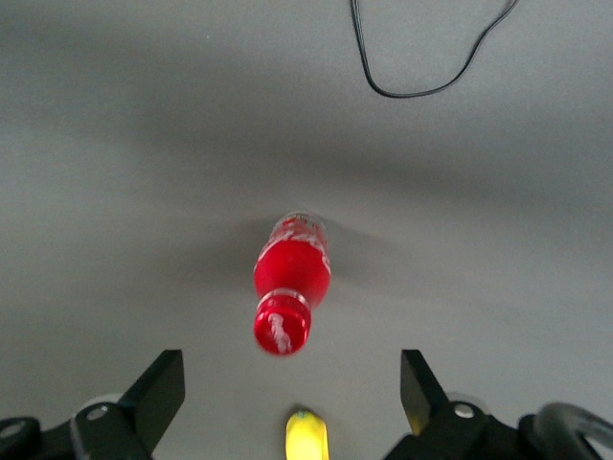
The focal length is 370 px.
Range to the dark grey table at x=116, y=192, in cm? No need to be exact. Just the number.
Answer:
34
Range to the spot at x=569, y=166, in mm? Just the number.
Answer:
334
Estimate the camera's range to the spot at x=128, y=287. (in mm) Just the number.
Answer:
364
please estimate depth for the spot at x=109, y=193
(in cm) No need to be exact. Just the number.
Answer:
34
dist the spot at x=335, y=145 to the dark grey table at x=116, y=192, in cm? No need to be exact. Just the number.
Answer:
21
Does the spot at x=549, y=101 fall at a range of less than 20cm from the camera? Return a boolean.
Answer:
false
